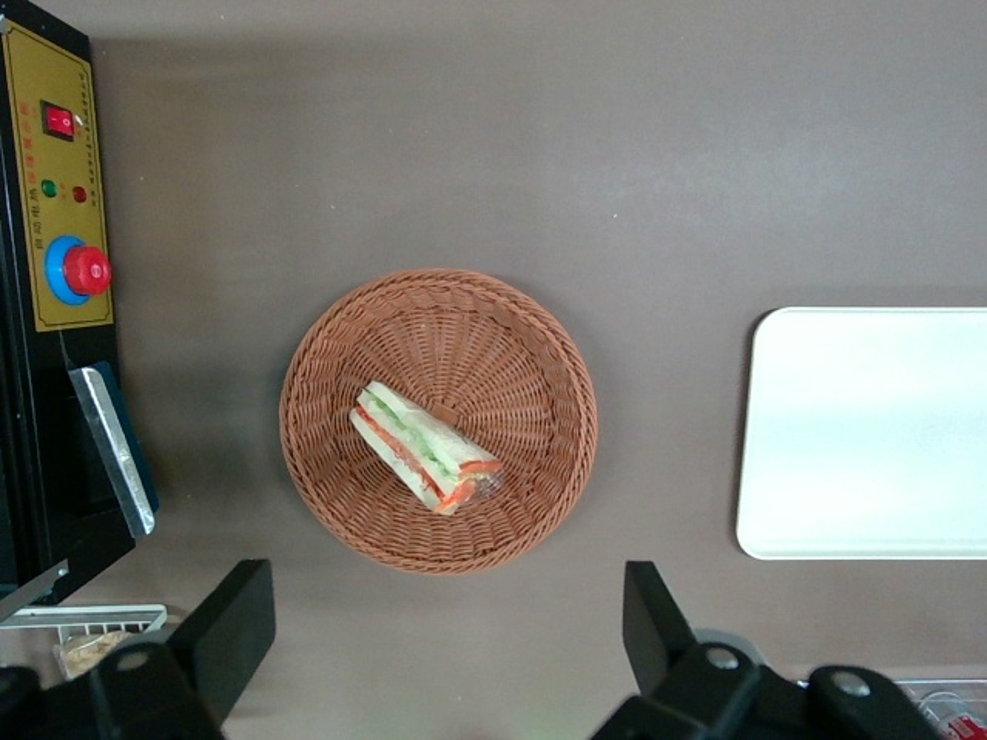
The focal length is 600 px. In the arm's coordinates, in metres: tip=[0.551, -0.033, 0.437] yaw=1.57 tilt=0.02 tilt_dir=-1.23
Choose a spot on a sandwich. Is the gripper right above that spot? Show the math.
Sandwich: at (443, 466)
Where the gripper would land: (489, 357)
Offset right in the image ≈ -0.037 m
Offset up in the image ≈ -0.078 m
Image right, in the arm's axes = (cos(yaw), sin(yaw)) = (cos(1.57), sin(1.57)) = (0.001, 1.000)
Image up, in the arm's axes = (-sin(yaw), cos(yaw)) = (-1.000, 0.001)
Move = offset right × image right + offset up × image up = -0.037 × (0.001, 1.000) + (-0.078) × (-1.000, 0.001) = (0.078, -0.037) m
Target = tip + move = (0.551, -0.033) + (0.078, -0.037) = (0.629, -0.070) m
Length of the move = √(0.078² + (-0.037)²) = 0.086 m
Lined up (within 0.02 m)? 0.086 ≥ 0.02, so no
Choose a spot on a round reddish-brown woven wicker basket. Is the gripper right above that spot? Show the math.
Round reddish-brown woven wicker basket: at (460, 343)
Where the gripper would land: (489, 357)
Offset right in the image ≈ -0.028 m
Offset up in the image ≈ 0.014 m
Image right, in the arm's axes = (cos(yaw), sin(yaw)) = (cos(1.57), sin(1.57)) = (0.001, 1.000)
Image up, in the arm's axes = (-sin(yaw), cos(yaw)) = (-1.000, 0.001)
Move = offset right × image right + offset up × image up = -0.028 × (0.001, 1.000) + 0.014 × (-1.000, 0.001) = (-0.014, -0.028) m
Target = tip + move = (0.551, -0.033) + (-0.014, -0.028) = (0.537, -0.061) m
Length of the move = √((-0.014)² + (-0.028)²) = 0.031 m
Lined up (within 0.02 m)? 0.031 ≥ 0.02, so no
